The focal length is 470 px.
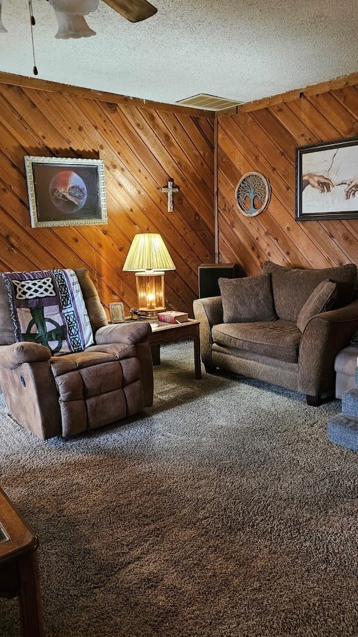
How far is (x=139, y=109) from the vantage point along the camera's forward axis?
4.66 m

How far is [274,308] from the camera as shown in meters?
4.25

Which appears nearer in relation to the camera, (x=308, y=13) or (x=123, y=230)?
(x=308, y=13)

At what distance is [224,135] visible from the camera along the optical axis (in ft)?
16.9

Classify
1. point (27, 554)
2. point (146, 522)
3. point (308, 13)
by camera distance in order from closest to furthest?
1. point (27, 554)
2. point (146, 522)
3. point (308, 13)

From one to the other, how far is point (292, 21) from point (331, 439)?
250 cm

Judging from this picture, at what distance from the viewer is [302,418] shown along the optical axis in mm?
3195

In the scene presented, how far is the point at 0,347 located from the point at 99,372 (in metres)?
0.74

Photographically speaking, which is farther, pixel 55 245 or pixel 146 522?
pixel 55 245

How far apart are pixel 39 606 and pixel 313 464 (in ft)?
5.23

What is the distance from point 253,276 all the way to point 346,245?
0.92 metres

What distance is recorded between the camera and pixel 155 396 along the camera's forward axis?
12.2 feet

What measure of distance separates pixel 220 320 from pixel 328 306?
1.06 m

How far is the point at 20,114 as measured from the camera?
154 inches

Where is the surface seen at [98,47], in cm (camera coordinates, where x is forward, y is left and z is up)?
(313, 53, 179)

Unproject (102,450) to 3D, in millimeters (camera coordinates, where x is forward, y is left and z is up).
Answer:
(2864, 461, -795)

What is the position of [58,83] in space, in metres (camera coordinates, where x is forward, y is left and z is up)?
(4.04, 1.03, 2.01)

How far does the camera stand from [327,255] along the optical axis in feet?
14.5

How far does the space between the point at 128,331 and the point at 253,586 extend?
6.31 feet

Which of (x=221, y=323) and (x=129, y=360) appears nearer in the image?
(x=129, y=360)

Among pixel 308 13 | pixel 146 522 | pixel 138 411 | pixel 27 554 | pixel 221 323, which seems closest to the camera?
pixel 27 554

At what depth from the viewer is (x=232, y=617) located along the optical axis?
1.64 metres

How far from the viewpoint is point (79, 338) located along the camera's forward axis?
11.8 feet
